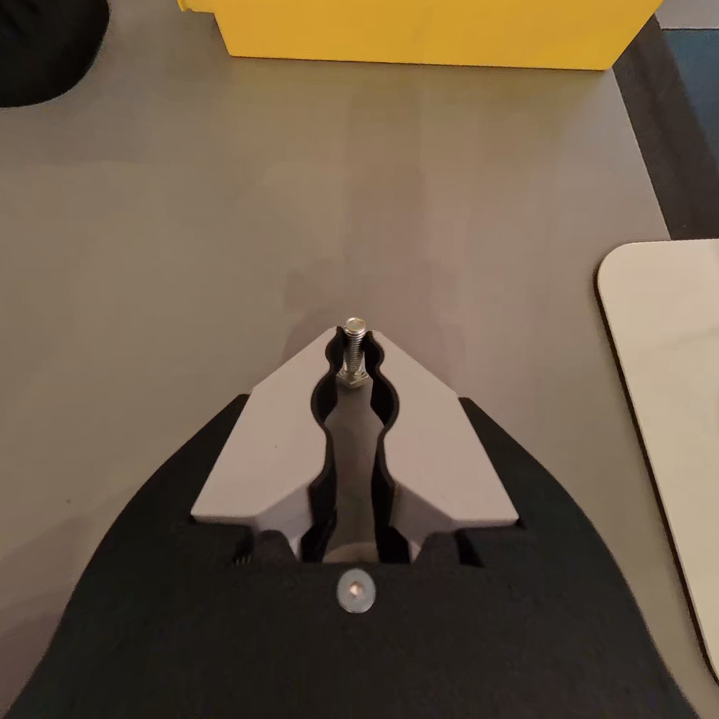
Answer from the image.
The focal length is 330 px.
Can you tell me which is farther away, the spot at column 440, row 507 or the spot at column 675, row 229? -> The spot at column 675, row 229.
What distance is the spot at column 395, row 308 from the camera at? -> Roughly 18.1 cm.
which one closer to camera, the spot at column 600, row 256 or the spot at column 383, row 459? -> The spot at column 383, row 459.
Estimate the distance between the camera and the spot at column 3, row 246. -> Roughly 18.1 cm.
